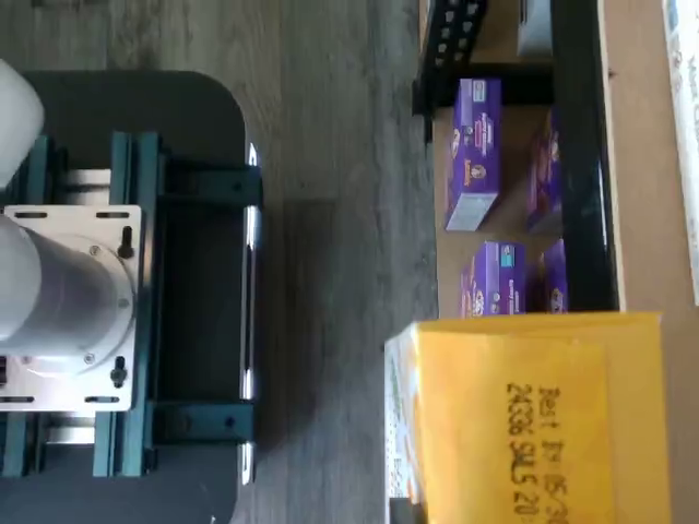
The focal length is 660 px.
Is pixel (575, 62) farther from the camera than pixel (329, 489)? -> No.
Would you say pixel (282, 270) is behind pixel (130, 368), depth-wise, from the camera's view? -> Yes.
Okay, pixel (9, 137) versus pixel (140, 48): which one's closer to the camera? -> Pixel (9, 137).
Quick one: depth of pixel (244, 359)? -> 67.2 cm.
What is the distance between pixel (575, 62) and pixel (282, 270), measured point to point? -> 72.6 cm.
